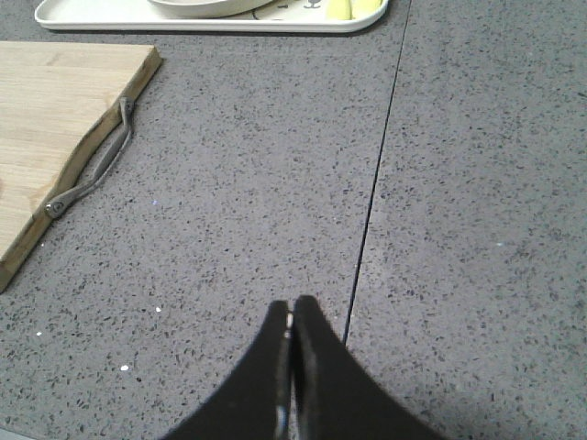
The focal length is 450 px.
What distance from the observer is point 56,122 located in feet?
1.19

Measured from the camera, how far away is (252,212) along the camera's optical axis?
29.7 cm

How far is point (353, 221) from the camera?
0.28 m

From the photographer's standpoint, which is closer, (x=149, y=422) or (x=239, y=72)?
(x=149, y=422)

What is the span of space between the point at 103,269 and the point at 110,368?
0.217 ft

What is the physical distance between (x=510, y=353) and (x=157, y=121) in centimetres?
29.7

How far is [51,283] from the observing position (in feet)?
0.95

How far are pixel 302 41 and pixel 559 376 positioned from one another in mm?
316

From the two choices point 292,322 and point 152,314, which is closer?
point 292,322

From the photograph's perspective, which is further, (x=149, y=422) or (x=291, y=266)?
(x=291, y=266)

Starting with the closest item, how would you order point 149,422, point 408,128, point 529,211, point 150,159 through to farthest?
point 149,422, point 529,211, point 408,128, point 150,159

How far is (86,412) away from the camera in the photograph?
0.24 meters

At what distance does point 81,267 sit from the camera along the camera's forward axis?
294 millimetres

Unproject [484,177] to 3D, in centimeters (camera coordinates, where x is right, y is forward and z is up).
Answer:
(12.0, 28.1, 2.0)

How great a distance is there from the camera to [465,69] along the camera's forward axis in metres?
0.34

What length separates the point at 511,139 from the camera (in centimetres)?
29.5

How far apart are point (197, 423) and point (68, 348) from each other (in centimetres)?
23.3

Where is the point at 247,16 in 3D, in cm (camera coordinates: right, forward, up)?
(-4.2, 43.4, 18.5)

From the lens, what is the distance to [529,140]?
29.2 cm

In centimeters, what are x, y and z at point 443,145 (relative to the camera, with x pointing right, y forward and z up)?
(10.2, 30.2, 4.3)

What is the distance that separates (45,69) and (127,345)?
290mm

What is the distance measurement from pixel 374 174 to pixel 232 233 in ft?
0.33

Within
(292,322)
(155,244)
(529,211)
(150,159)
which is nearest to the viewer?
(292,322)
